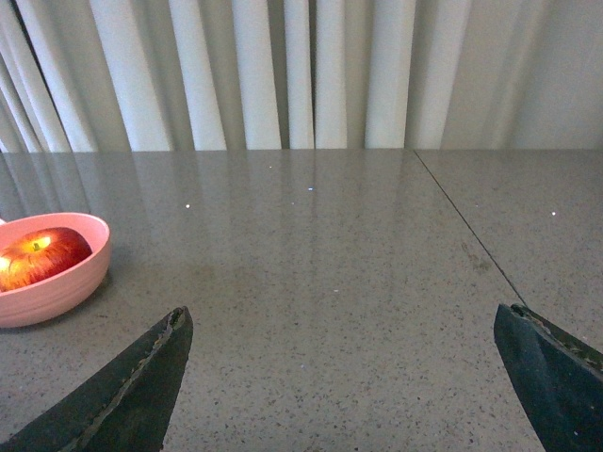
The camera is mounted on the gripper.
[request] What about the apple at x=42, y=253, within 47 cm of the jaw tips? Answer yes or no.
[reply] Yes.
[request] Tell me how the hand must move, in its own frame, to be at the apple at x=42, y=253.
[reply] Left 22.8 cm, then down 10.5 cm, then forward 18.6 cm.
